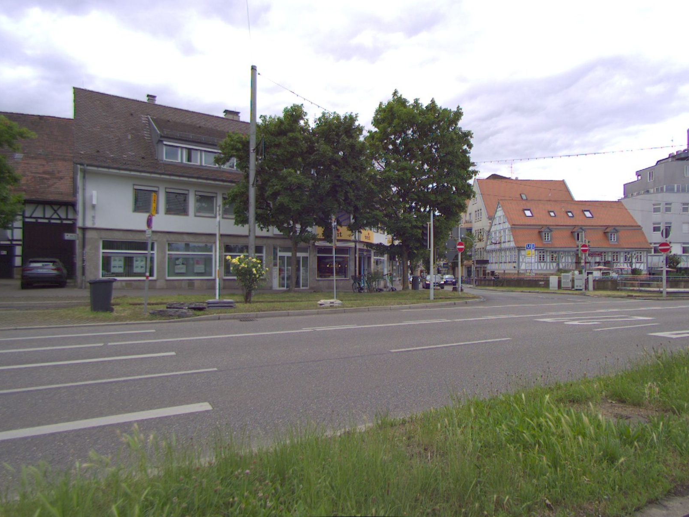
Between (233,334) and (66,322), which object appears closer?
(233,334)

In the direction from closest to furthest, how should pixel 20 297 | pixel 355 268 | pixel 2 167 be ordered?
pixel 20 297 < pixel 2 167 < pixel 355 268

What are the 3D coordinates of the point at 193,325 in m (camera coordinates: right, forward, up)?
(-3.58, 10.20, -1.52)

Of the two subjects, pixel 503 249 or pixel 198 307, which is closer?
pixel 198 307

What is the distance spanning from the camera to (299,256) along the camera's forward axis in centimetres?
2991

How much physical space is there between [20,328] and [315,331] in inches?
252

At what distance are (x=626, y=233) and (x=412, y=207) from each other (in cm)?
4583

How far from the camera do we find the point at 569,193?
237 ft

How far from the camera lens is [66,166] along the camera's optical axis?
36.7 meters

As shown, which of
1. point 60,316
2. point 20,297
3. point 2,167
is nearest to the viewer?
point 60,316

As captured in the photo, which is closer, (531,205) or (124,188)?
(124,188)

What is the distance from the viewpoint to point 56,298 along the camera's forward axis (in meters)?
17.8

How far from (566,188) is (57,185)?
73312 mm

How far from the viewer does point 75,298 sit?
1787cm

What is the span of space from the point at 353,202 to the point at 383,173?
220 centimetres

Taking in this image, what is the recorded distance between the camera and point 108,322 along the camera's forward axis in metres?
10.6

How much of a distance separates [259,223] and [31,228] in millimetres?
21722

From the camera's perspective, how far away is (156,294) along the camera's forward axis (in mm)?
19052

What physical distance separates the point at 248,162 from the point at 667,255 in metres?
64.0

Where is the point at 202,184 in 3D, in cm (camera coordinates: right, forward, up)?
(-865, 2626, 435)

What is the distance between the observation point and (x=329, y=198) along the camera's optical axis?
2184 cm

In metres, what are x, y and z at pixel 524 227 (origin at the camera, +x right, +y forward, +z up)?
(24.39, 56.48, 4.08)

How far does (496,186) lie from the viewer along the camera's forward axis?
7321 cm
